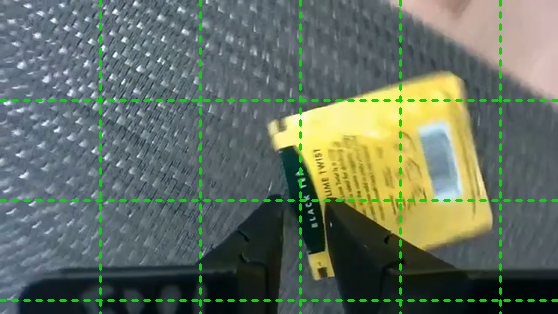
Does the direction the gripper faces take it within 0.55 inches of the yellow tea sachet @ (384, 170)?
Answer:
Nope
